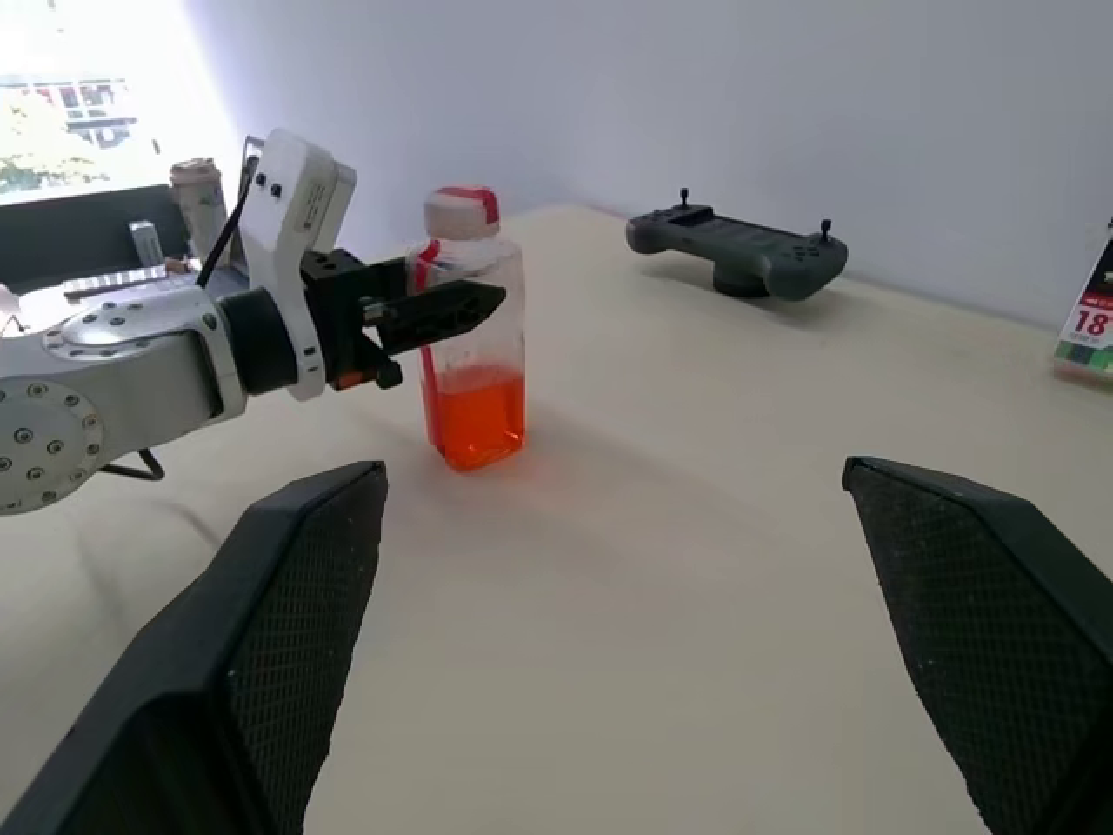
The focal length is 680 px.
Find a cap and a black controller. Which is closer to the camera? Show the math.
Cap: at (461, 213), depth ≈ 33.2 cm
Black controller: at (759, 260), depth ≈ 55.2 cm
Depths: 33.2 < 55.2
Closer: cap
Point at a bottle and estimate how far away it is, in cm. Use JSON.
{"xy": [473, 373], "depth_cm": 37.2}
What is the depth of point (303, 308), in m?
0.311
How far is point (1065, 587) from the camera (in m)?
0.063
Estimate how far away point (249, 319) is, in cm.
30.6
